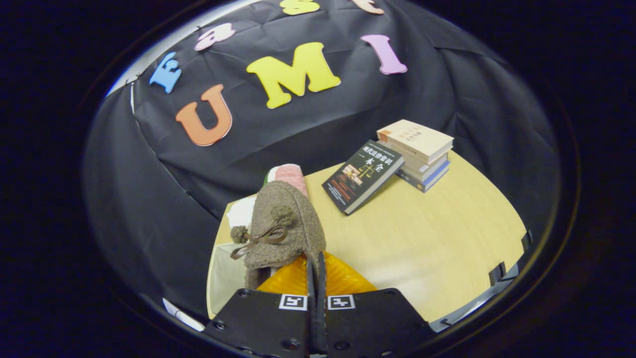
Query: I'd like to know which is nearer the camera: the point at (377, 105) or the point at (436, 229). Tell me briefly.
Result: The point at (436, 229), by the look of it.
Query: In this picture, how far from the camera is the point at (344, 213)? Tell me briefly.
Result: Looks like 500 mm.
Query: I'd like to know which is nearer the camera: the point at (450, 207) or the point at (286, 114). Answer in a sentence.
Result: It's the point at (450, 207).
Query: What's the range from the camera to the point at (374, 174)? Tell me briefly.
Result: About 471 mm.
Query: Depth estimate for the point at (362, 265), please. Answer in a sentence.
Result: It's roughly 338 mm from the lens.
